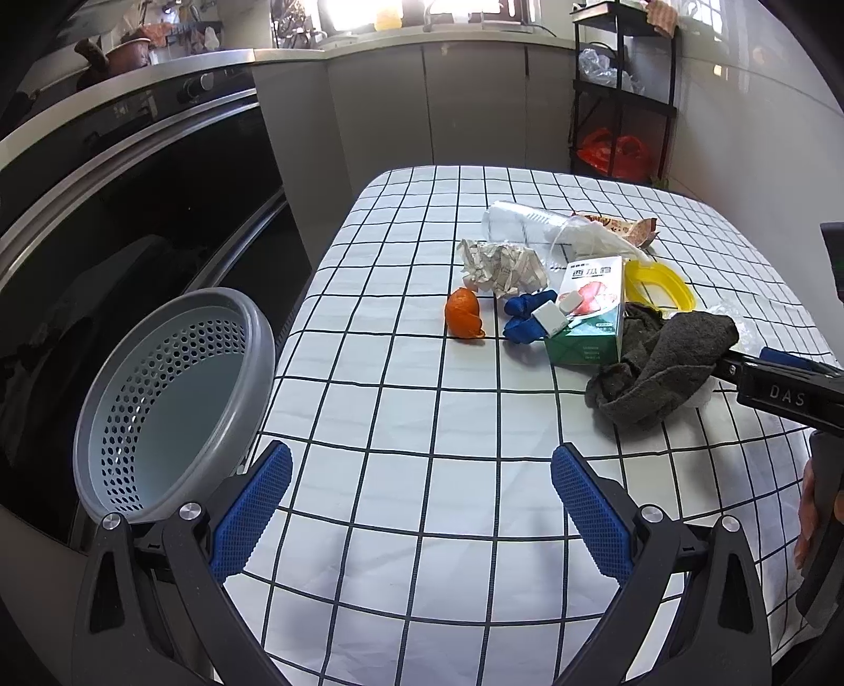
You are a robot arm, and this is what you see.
<question>Poking the dark grey rag so it drifts away from the orange peel: right or left side, as the camera sees it?</question>
<answer>Left.</answer>
<question>Between the claim that the dark grey rag is further left than the orange peel and the claim that the orange peel is further left than the dark grey rag, which is mistaken, the first claim or the second claim?</question>
<answer>The first claim.</answer>
